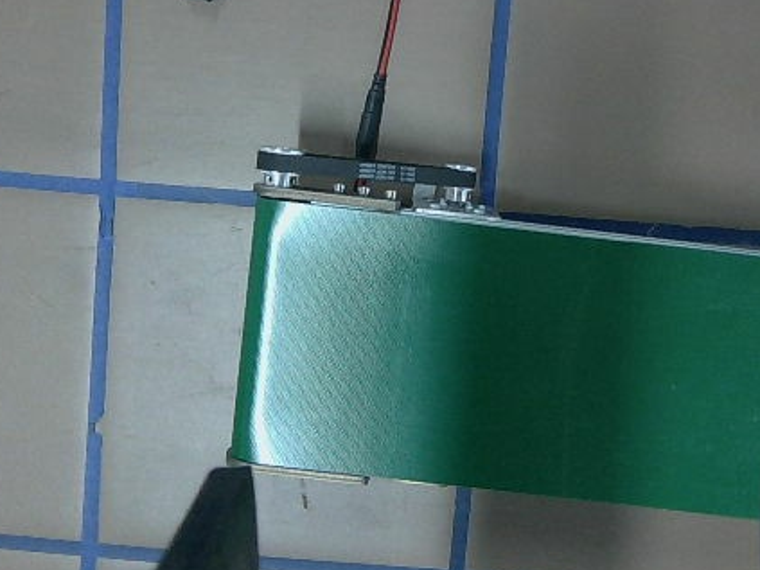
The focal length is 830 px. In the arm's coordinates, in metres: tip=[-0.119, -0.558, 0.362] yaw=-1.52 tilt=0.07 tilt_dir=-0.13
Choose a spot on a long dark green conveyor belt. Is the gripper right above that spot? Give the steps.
Long dark green conveyor belt: pixel (523, 358)
Where the gripper would land: (458, 265)
Error right in the picture ~ 0.034 m
Error up in the picture ~ -0.053 m
Picture right, in the arm's axes = (cos(yaw), sin(yaw)) = (cos(-1.52), sin(-1.52)) = (0.051, -0.999)
Picture up, in the arm's axes = (-sin(yaw), cos(yaw)) = (0.999, 0.051)
Move = error right * picture right + error up * picture up = 0.034 * (0.051, -0.999) + (-0.053) * (0.999, 0.051) = (-0.051, -0.037) m
New position = tip + move = (-0.119, -0.558) + (-0.051, -0.037) = (-0.170, -0.595) m
Distance to move = sqrt((-0.051)**2 + (-0.037)**2) = 0.063 m
Lined up (within 0.02 m)? 0.063 >= 0.02, so no
